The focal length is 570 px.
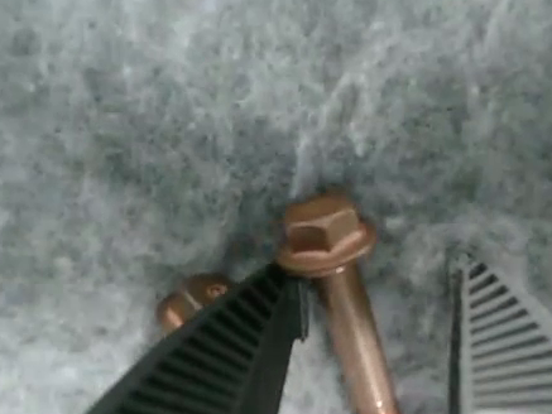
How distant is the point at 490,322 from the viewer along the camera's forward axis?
91 mm

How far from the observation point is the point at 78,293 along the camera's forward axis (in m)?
0.124

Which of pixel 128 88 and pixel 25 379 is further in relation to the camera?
pixel 25 379

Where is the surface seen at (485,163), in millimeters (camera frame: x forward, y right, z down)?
(106, 40, -8)

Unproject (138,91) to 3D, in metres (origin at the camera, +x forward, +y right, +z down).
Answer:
(0.110, -0.026, -0.022)

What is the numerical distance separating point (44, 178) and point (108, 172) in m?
0.013

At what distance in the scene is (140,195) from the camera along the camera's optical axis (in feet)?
0.380

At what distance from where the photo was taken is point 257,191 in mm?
113

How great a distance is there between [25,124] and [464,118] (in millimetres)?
84

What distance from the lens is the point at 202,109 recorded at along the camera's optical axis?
0.110 meters

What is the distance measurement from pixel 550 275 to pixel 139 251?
83 millimetres

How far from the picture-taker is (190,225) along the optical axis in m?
0.117

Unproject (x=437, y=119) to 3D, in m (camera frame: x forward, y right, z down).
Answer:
(0.105, 0.031, -0.017)

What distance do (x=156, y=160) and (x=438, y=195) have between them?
0.056m

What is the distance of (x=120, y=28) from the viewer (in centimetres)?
10.7

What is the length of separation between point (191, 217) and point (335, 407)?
52 millimetres

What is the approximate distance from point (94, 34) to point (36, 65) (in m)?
0.013

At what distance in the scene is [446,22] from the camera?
0.328 feet

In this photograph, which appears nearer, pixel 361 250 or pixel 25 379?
pixel 361 250

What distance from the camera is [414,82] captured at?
0.104 metres

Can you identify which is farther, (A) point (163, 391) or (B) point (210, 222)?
(B) point (210, 222)
